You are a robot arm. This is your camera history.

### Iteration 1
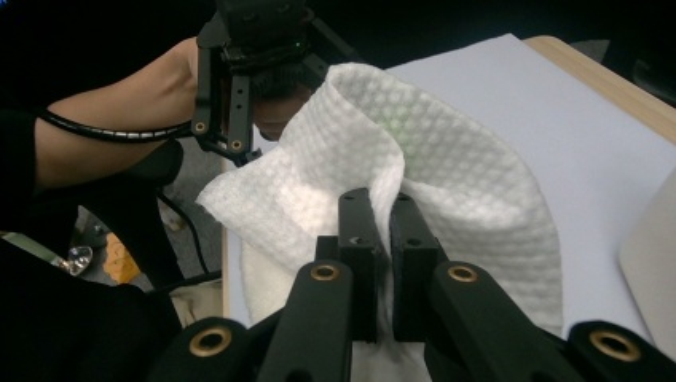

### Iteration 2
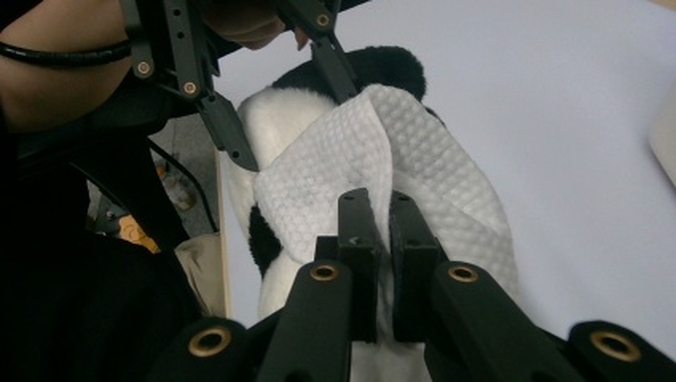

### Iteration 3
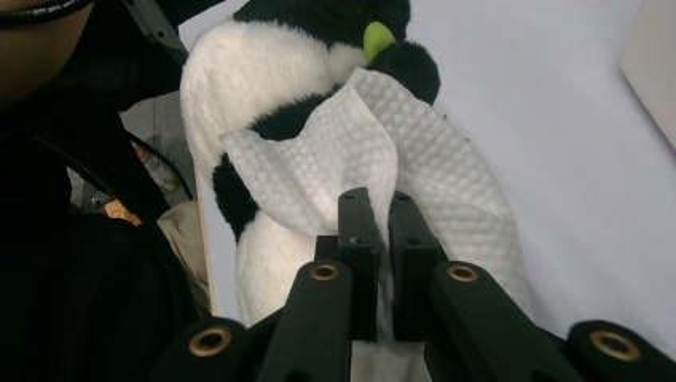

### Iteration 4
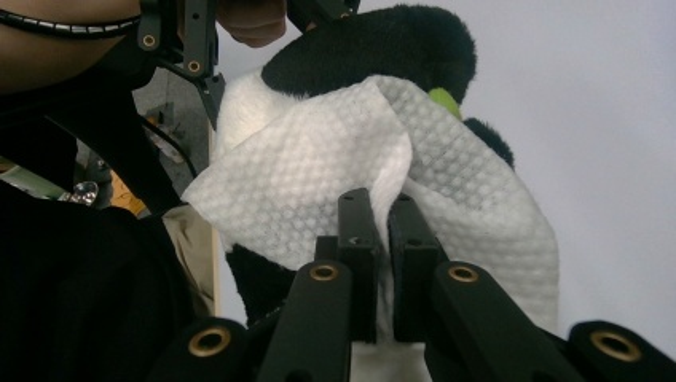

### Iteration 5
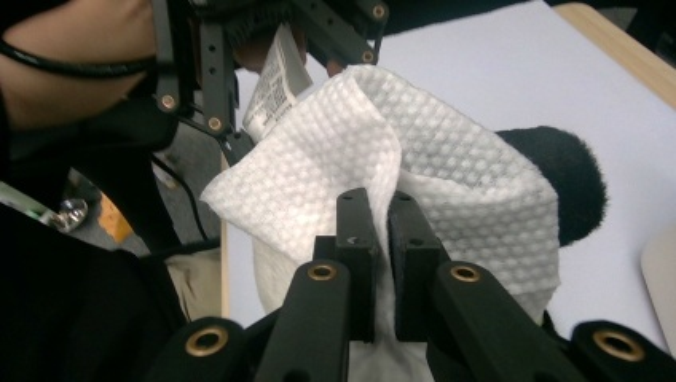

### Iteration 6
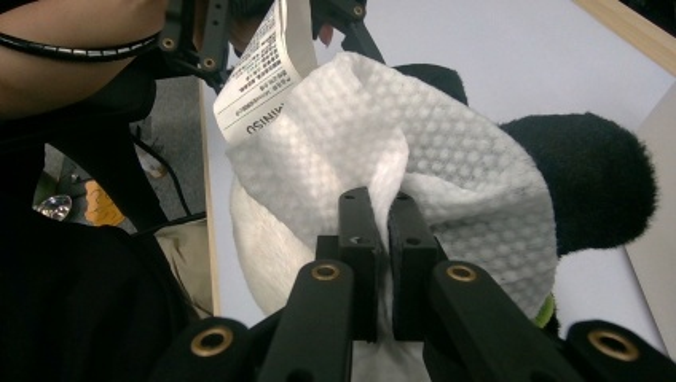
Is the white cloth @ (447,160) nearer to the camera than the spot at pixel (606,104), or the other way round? the white cloth @ (447,160)
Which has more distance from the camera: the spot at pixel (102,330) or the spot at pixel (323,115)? the spot at pixel (102,330)
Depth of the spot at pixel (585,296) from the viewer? roughly 10.2 inches
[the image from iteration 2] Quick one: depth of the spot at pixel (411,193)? roughly 4.1 inches
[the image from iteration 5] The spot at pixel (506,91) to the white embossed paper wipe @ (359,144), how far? roughly 15.5 inches
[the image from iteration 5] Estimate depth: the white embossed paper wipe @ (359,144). roughly 4.3 inches
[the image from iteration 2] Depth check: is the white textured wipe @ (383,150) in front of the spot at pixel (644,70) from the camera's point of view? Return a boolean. true
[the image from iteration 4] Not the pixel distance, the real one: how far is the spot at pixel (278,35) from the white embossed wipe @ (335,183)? roughly 6.6 inches
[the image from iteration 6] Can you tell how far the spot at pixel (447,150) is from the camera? roughly 4.1 inches
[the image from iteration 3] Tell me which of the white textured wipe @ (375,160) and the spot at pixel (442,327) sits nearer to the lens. the spot at pixel (442,327)
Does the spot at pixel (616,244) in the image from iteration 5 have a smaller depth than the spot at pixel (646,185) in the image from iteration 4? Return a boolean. false
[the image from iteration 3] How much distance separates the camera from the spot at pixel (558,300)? roughly 7.6 inches
